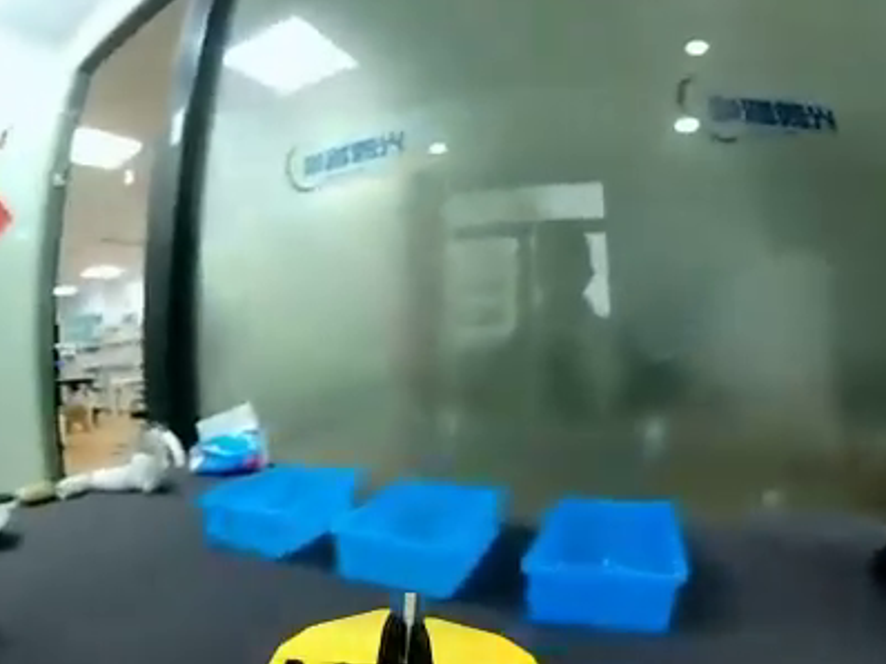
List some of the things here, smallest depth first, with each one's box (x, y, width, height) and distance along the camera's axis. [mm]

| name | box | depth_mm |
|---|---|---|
| blue plastic bin | [523, 499, 165, 134] | 405 |
| blue plastic bin | [198, 466, 163, 93] | 428 |
| blue plastic bin | [334, 481, 169, 118] | 494 |
| blue white plastic package | [189, 403, 80, 74] | 739 |

